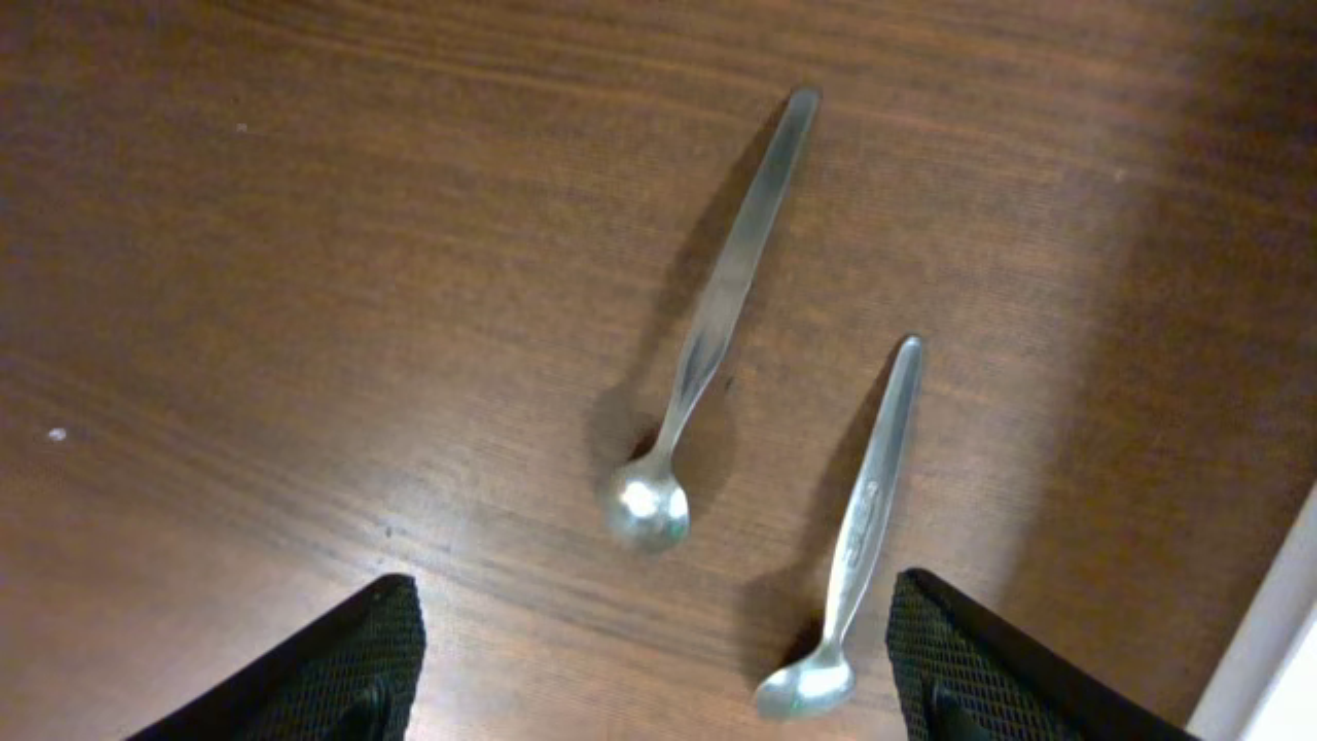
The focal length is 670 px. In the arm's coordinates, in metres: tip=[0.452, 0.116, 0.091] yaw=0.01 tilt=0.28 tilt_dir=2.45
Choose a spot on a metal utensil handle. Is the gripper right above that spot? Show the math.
Metal utensil handle: pixel (706, 346)
Going straight down, the gripper lands at: (731, 398)
Offset right in the picture ≈ -0.007 m
Offset up in the picture ≈ 0.014 m
Picture right, in the arm's axes = (cos(yaw), sin(yaw)) = (cos(0.01), sin(0.01)) = (1.000, 0.010)
Picture up, in the arm's axes = (-sin(yaw), cos(yaw)) = (-0.010, 1.000)
Move = offset right × picture right + offset up × picture up = -0.007 × (1.000, 0.010) + 0.014 × (-0.010, 1.000) = (-0.007, 0.014) m
New position = tip + move = (0.452, 0.116) + (-0.007, 0.014) = (0.445, 0.130) m
Distance to move = √((-0.007)² + 0.014²) = 0.016 m
Lined up (within 0.02 m)? 0.016 < 0.02, so yes
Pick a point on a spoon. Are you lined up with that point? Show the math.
Spoon: pixel (807, 688)
Going straight down, the gripper lands at: (731, 398)
Offset right in the picture ≈ 0.027 m
Offset up in the picture ≈ -0.089 m
Picture right, in the arm's axes = (cos(yaw), sin(yaw)) = (cos(0.01), sin(0.01)) = (1.000, 0.010)
Picture up, in the arm's axes = (-sin(yaw), cos(yaw)) = (-0.010, 1.000)
Move = offset right × picture right + offset up × picture up = 0.027 × (1.000, 0.010) + (-0.089) × (-0.010, 1.000) = (0.028, -0.089) m
New position = tip + move = (0.452, 0.116) + (0.028, -0.089) = (0.480, 0.027) m
Distance to move = √(0.028² + (-0.089)²) = 0.093 m
Lined up (within 0.02 m)? 0.093 ≥ 0.02, so no
